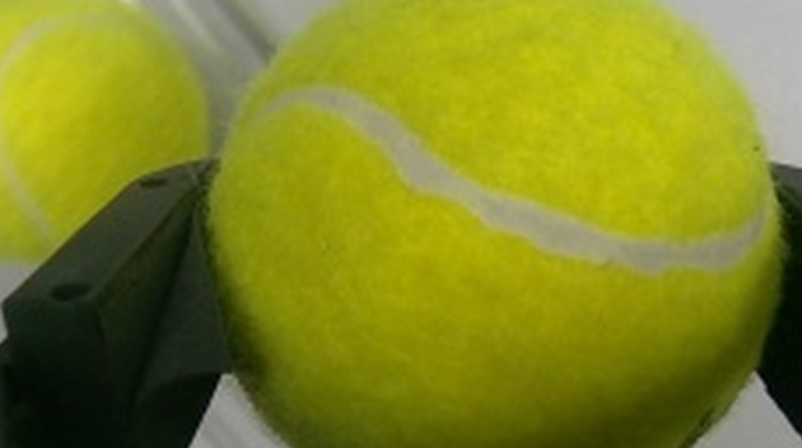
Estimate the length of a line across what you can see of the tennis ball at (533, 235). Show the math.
True size ≈ 5.7 cm
Edges: (227, 302), (768, 185)
Apparent size = √((768 - 227)² + (302 - 185)²) = 554 px
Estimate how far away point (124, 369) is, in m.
0.073
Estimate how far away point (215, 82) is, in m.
0.215
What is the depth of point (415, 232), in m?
0.065
